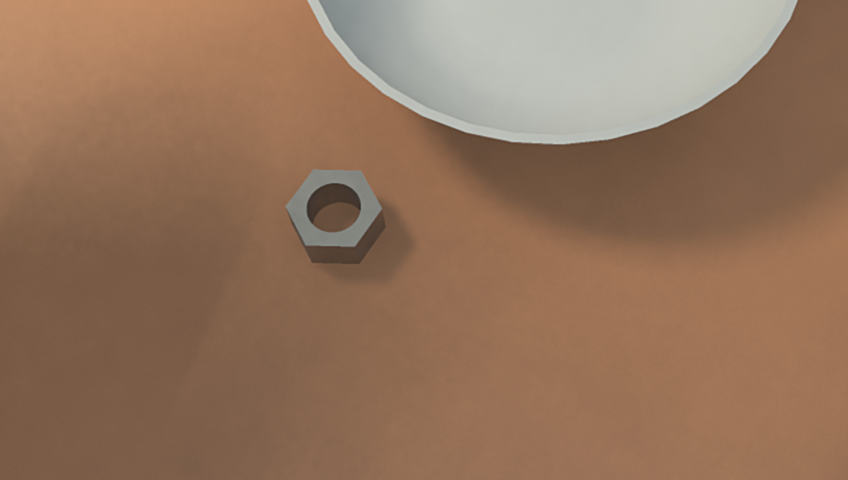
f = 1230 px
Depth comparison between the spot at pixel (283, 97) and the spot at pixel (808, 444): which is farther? The spot at pixel (283, 97).
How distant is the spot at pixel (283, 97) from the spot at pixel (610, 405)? 14.7 cm.
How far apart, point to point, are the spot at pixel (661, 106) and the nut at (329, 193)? 10.5 cm.
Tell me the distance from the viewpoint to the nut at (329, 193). 38.4 cm.
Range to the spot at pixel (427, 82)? 39.0 cm.
